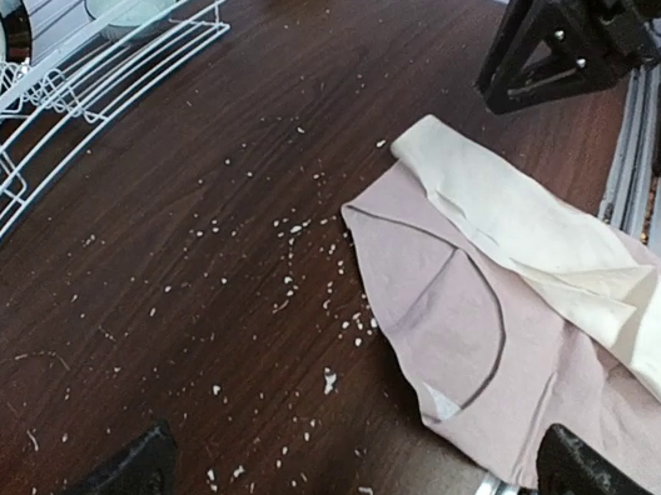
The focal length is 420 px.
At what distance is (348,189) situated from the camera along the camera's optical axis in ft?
1.010

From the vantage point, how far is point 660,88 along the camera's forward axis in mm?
382

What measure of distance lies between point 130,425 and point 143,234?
0.460 feet

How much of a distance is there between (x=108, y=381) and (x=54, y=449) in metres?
0.061

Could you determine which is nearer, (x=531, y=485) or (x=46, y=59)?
(x=531, y=485)

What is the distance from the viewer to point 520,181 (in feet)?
0.952

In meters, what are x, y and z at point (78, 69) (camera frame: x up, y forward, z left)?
(0.218, 0.427, 0.315)

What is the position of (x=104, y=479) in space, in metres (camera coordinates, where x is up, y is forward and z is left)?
(-0.046, 0.067, 0.046)

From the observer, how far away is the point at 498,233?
27.6cm

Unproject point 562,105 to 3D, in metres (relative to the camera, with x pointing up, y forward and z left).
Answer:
(0.141, 0.359, -0.230)

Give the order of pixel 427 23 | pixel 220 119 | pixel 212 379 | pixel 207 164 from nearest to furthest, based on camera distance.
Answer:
pixel 212 379, pixel 207 164, pixel 220 119, pixel 427 23

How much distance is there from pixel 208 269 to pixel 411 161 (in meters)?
0.169

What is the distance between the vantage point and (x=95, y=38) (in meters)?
0.467

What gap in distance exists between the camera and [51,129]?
374 millimetres

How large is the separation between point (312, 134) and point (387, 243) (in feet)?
0.407

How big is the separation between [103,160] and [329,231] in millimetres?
226

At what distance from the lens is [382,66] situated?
15.56 inches

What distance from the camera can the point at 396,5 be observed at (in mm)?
477

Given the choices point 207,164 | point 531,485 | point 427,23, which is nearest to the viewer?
point 531,485

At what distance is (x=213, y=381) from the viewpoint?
23.4 centimetres

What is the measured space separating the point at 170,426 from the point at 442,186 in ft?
0.801

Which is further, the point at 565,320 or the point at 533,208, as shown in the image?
the point at 533,208
